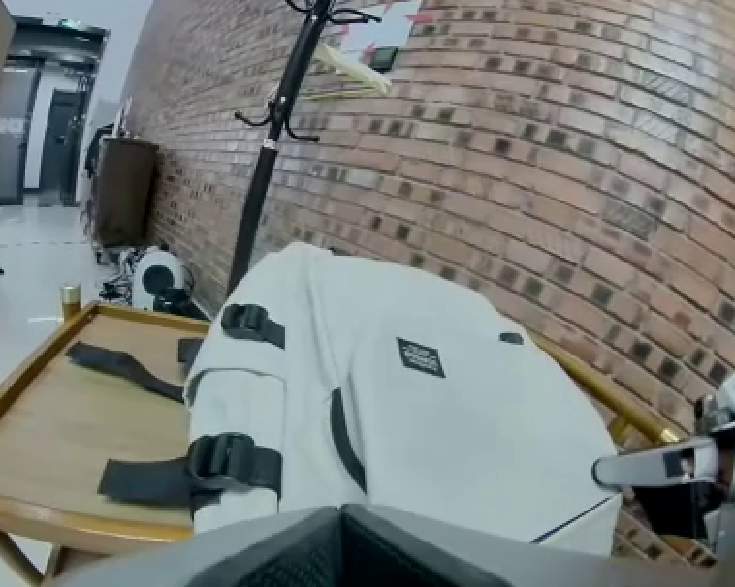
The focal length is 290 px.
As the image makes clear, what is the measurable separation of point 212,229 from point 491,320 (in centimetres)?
162.9

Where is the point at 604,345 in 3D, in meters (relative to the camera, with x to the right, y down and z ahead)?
(0.542, 0.090, 0.573)

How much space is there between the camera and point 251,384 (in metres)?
0.177

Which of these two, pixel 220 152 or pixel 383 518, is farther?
pixel 220 152

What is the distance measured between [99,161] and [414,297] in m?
2.760

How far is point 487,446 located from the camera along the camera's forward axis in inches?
7.15

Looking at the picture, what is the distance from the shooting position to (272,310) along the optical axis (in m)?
0.241

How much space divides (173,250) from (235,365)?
86.63 inches

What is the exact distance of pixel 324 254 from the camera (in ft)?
1.104

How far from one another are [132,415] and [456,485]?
0.819 ft

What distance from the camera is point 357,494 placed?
0.132m

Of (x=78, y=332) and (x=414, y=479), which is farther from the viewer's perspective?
(x=78, y=332)

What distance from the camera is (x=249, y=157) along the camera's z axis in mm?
1353

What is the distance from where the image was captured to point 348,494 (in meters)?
0.132

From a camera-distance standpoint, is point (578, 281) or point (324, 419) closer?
point (324, 419)

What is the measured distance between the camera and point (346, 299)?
26.5cm

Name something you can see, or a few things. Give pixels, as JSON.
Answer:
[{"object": "black coat stand", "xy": [286, 90]}]

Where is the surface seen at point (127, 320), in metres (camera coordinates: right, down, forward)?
(-0.297, 0.019, 0.297)
